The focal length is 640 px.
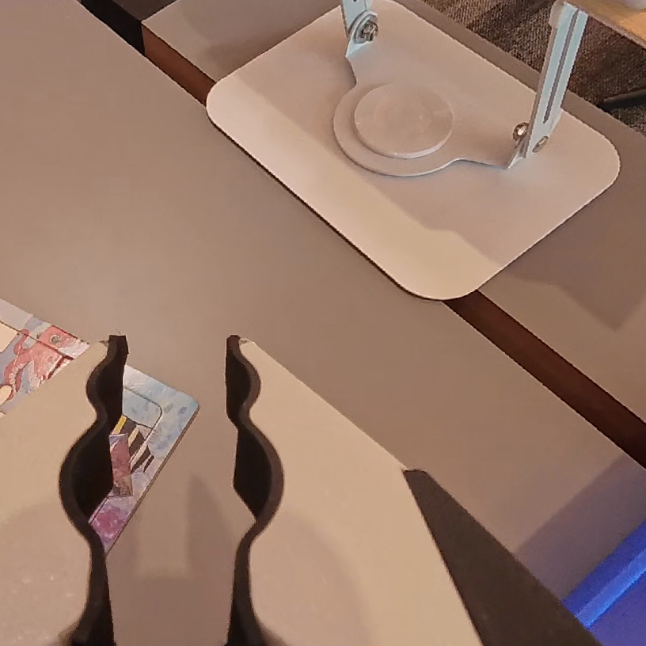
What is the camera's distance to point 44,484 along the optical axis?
3.19 inches

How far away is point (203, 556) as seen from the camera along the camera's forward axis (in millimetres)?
298

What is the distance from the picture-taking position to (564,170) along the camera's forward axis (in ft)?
1.457

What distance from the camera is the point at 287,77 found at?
470mm

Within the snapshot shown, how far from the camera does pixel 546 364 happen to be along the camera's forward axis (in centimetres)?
38.3

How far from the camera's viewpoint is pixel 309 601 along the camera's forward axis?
7.2 centimetres

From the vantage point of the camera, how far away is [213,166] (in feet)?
1.404

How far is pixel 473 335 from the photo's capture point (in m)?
0.382

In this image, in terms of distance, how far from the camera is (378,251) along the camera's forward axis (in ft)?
1.316
